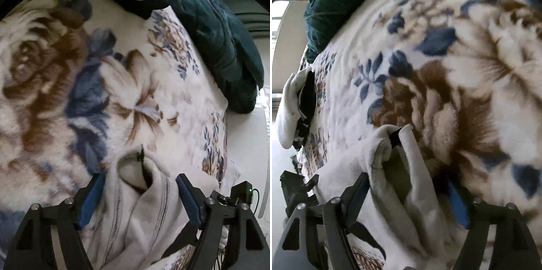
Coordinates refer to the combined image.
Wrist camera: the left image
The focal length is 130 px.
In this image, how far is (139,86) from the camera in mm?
134

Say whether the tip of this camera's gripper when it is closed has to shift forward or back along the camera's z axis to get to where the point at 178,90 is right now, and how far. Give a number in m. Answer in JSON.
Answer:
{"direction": "forward", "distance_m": 0.061}

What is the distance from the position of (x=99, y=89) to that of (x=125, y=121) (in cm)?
3.9

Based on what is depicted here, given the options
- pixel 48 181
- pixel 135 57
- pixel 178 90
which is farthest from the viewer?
pixel 178 90

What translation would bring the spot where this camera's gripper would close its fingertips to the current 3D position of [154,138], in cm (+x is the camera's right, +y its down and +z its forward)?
(1.9, -3.7, 1.7)

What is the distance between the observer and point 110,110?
0.354 feet

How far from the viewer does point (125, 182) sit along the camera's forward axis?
10.5 cm

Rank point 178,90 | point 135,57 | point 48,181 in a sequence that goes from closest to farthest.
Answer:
point 48,181 → point 135,57 → point 178,90

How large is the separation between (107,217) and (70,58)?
134 millimetres

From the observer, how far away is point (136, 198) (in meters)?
0.103

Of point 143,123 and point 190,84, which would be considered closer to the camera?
point 143,123

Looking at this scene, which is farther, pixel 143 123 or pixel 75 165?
pixel 143 123

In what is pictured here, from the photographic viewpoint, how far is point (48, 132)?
0.071 m

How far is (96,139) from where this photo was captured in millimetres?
98

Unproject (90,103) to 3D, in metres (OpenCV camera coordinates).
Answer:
(-0.036, -0.026, 0.096)

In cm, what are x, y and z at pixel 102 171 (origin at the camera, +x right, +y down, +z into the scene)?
(-2.7, 3.0, 10.0)

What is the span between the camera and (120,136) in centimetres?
11.4

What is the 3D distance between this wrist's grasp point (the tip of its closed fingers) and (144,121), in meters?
0.056

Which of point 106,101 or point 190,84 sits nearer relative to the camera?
point 106,101

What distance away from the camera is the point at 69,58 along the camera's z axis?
0.080 metres

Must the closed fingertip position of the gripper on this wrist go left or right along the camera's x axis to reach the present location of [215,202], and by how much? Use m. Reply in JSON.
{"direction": "right", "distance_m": 0.051}

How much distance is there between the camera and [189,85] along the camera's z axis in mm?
220

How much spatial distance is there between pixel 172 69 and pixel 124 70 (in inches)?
3.99

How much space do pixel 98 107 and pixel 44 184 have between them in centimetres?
7.3

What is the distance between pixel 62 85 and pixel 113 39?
8.1 cm

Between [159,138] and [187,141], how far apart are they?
0.255 feet

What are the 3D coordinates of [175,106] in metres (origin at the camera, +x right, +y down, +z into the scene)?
(0.060, -0.042, 0.180)
